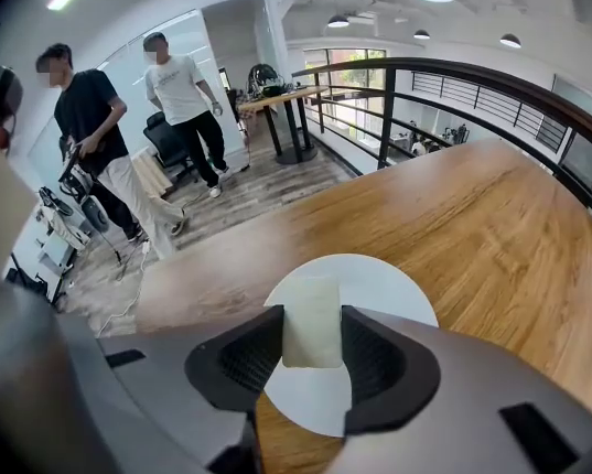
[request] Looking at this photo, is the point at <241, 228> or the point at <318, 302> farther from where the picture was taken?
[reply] point at <241, 228>
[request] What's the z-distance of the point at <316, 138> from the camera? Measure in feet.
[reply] 7.0
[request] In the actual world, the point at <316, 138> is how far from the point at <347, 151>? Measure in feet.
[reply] 2.4
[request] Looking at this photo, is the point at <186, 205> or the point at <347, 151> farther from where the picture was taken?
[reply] point at <186, 205>
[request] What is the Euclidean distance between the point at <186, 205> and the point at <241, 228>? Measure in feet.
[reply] 7.0
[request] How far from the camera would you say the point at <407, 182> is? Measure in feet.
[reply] 0.7
